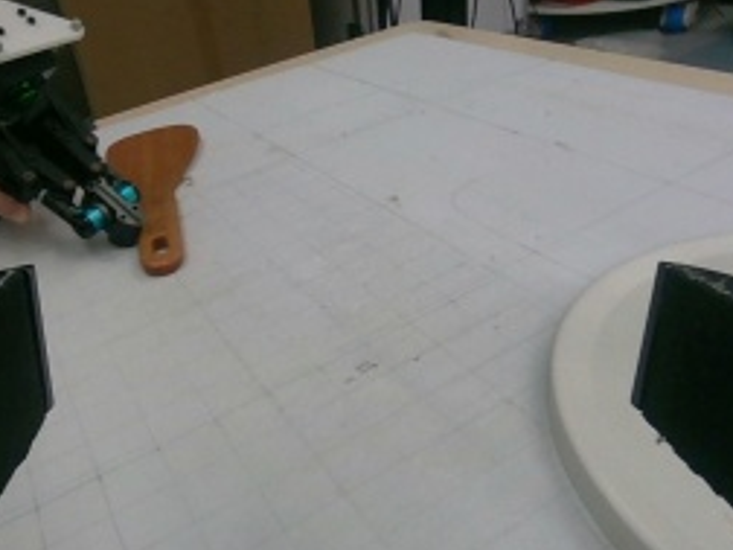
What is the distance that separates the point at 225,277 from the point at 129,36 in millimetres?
1743

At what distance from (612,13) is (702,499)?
10.905ft

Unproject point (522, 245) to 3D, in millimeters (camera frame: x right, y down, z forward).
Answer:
(75, -15, 327)

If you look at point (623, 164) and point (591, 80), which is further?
point (591, 80)

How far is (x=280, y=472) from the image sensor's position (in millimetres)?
219

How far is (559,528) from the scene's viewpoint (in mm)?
197

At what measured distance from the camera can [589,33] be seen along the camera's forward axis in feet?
10.108

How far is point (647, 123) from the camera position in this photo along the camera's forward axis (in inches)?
17.07

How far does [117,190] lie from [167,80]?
67.42 inches

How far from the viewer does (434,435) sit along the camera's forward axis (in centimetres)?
22.9

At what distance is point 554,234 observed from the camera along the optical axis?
1.092ft

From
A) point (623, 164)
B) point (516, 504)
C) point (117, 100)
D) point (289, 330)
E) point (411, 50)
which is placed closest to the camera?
point (516, 504)

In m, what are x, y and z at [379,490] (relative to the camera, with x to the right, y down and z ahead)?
(0.004, 0.071, 0.211)

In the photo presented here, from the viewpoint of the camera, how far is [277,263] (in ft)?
1.094

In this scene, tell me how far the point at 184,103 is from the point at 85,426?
0.419 meters

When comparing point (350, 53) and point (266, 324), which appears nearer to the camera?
point (266, 324)

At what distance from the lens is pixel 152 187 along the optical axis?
418 millimetres

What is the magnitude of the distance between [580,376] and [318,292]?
12.5cm

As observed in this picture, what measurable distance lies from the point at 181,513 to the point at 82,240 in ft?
0.755

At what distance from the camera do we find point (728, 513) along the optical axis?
185 mm

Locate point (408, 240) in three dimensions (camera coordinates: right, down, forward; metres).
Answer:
(0.021, -0.019, 0.340)

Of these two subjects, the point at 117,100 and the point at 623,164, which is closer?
the point at 623,164

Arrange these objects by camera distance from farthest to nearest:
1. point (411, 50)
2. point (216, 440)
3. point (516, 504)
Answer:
point (411, 50) → point (216, 440) → point (516, 504)
